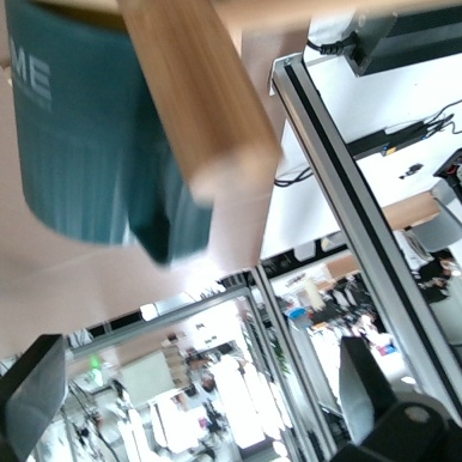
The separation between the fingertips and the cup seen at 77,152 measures 0.086 m.
